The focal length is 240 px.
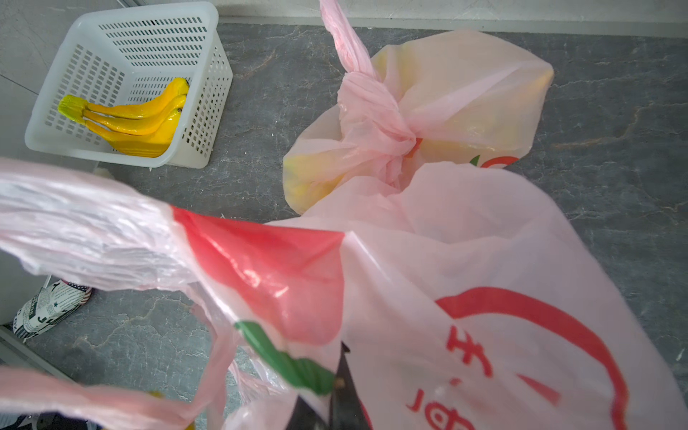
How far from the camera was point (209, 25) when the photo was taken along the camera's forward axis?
1.221ft

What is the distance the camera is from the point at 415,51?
241 millimetres

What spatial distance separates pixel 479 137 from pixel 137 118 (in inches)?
21.66

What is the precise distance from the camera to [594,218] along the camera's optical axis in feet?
0.97

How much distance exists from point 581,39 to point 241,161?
21.23 inches

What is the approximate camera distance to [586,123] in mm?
318

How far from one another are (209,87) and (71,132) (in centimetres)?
30.8

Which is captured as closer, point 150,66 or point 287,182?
point 287,182

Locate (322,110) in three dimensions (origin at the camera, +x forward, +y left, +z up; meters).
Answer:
(0.408, 0.016, 0.166)

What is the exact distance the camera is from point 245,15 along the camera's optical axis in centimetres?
50.6

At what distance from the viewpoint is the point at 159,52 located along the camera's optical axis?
47.3cm

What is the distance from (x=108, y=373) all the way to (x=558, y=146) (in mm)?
762

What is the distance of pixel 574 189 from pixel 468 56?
22.9 centimetres

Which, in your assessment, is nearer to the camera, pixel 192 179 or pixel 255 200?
pixel 255 200

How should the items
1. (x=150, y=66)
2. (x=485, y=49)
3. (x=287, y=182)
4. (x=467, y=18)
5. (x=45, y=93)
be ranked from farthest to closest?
(x=150, y=66), (x=45, y=93), (x=467, y=18), (x=287, y=182), (x=485, y=49)

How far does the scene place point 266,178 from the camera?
409 mm

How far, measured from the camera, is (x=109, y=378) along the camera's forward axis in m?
0.40

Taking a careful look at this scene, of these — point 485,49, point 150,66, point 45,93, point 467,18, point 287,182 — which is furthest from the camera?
point 150,66

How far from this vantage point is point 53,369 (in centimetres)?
43.0

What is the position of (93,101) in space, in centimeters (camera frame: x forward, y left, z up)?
(47.9, 47.3, 21.2)

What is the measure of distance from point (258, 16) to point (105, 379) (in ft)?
2.26

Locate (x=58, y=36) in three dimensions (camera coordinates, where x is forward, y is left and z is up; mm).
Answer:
(479, 543, 332)
